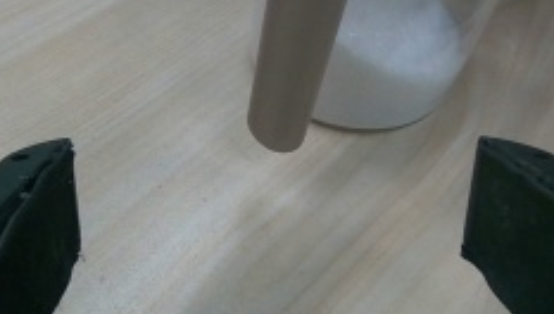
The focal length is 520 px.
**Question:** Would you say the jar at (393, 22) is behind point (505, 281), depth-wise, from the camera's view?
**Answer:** yes

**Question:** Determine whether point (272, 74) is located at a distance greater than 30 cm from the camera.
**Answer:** no

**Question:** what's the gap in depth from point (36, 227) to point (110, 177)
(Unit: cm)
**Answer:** 8.7 cm

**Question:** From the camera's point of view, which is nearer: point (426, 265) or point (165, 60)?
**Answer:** point (426, 265)

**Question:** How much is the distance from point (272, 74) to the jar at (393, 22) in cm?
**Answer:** 4.5 cm

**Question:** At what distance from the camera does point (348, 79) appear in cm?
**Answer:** 16.7 cm

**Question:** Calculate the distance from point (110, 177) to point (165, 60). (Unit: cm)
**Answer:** 5.6 cm

